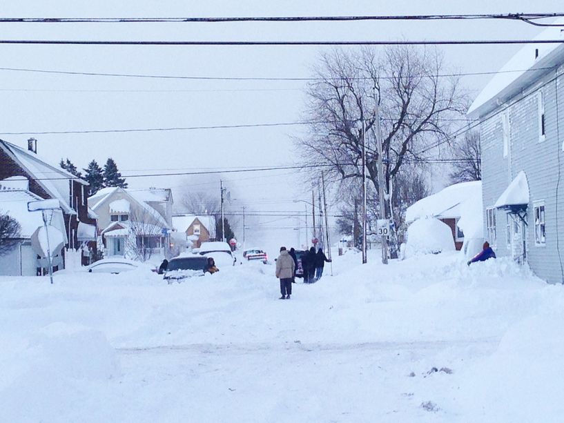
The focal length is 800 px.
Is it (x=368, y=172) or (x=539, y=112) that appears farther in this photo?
(x=368, y=172)

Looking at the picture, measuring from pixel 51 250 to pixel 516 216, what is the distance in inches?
615

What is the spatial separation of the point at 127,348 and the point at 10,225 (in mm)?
25481

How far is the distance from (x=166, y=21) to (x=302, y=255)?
29743mm

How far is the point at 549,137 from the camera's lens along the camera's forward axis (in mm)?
24297

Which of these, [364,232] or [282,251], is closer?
[282,251]

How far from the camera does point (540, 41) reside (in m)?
14.8

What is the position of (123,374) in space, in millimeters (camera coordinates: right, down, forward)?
(-2154, 2211, 10891)

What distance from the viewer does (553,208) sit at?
24234 mm

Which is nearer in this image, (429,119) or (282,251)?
(282,251)

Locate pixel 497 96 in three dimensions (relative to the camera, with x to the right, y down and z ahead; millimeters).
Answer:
(7741, -4118, 28844)

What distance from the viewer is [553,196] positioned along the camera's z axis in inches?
953

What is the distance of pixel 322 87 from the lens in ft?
165

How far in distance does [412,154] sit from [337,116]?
17.9ft

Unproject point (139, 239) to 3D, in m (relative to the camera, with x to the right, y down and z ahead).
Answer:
(-13.39, 2.65, 75.19)

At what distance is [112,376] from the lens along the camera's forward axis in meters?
10.5

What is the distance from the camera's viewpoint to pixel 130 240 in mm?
78125

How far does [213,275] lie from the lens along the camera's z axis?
29.5 meters

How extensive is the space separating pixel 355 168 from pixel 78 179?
19577 millimetres

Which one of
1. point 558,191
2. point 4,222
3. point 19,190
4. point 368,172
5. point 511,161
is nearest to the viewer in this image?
point 558,191

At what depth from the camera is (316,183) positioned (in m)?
51.4

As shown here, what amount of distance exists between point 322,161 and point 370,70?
6472 millimetres

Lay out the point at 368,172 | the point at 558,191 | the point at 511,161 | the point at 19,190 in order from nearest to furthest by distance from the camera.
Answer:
1. the point at 558,191
2. the point at 511,161
3. the point at 19,190
4. the point at 368,172
